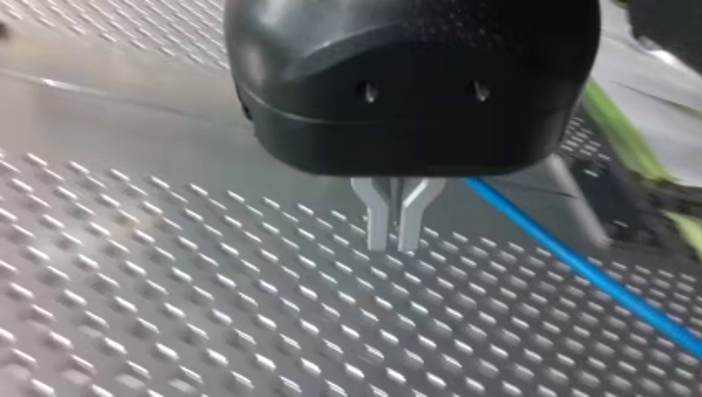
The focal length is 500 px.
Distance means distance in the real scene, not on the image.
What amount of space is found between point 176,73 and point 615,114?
44.7 cm

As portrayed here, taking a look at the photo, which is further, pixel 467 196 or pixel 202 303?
pixel 467 196

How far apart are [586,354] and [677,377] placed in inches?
2.28

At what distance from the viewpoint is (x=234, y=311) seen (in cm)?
23.1

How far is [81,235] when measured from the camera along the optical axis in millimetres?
235

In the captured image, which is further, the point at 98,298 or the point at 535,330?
the point at 535,330

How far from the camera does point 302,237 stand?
10.89 inches

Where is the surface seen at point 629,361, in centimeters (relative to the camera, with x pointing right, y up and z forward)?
(15.3, -8.3, 28.3)

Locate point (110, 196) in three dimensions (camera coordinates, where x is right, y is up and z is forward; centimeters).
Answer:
(-12.6, 0.9, 25.7)

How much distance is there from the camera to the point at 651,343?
29.9 centimetres

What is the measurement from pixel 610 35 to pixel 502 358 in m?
0.779

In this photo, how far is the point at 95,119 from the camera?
0.294 m

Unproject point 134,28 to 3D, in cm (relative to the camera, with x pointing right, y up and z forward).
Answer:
(-16.6, 13.8, 37.7)

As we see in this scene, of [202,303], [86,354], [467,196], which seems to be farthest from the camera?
[467,196]

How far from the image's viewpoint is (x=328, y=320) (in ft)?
0.800

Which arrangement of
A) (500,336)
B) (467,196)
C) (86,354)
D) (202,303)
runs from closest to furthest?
(86,354) → (202,303) → (500,336) → (467,196)

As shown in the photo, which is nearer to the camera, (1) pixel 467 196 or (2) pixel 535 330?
(2) pixel 535 330

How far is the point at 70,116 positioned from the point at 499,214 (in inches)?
10.83

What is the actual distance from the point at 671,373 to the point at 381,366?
17.6cm

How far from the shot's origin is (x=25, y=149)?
0.858 feet

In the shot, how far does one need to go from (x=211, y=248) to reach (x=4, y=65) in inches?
7.23

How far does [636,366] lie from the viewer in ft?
0.925

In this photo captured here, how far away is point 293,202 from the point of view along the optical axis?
0.295 meters
